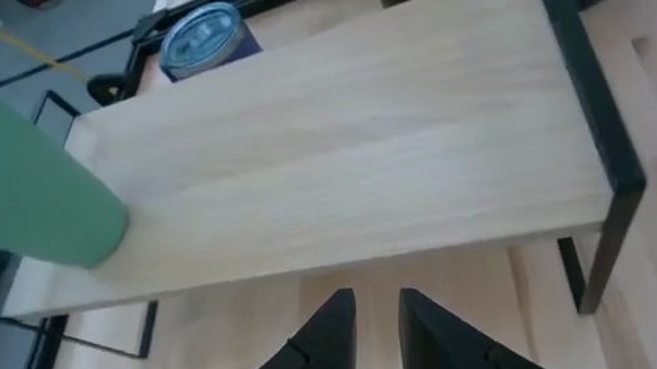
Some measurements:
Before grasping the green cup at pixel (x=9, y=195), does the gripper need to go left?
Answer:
Yes
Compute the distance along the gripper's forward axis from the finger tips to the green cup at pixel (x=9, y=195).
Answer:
Approx. 0.124 m.
